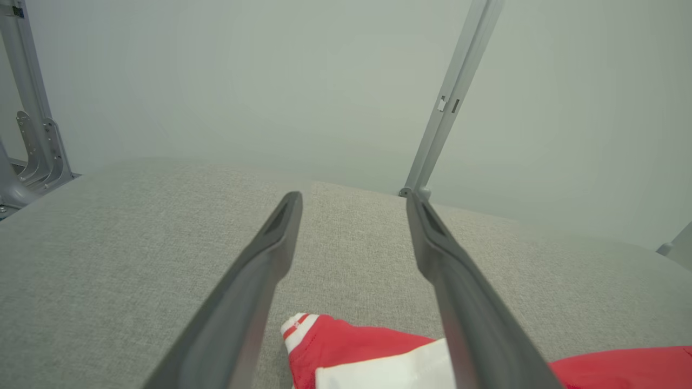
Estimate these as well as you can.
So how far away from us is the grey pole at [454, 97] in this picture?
Along the camera's viewing axis, the grey pole at [454, 97] is 0.656 m out.
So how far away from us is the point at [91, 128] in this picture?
Along the camera's viewing axis, the point at [91, 128] is 0.679 m out.
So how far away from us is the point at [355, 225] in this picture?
Along the camera's viewing axis, the point at [355, 225] is 0.336 m out.
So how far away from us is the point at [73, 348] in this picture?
Along the camera's viewing axis, the point at [73, 348] is 0.163 m out.
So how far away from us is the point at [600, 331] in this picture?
Along the camera's viewing axis, the point at [600, 331] is 0.266 m out.
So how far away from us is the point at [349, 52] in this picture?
Along the camera's viewing axis, the point at [349, 52] is 0.599 m out.
